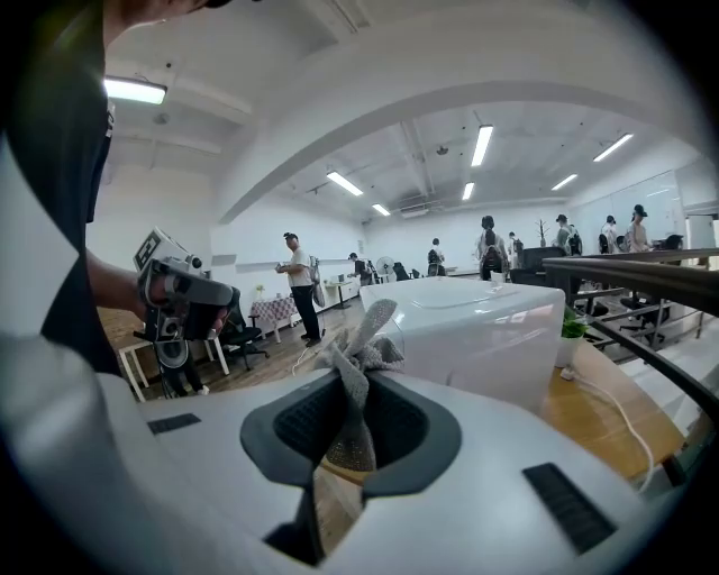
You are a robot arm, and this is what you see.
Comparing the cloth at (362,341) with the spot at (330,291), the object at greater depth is the spot at (330,291).
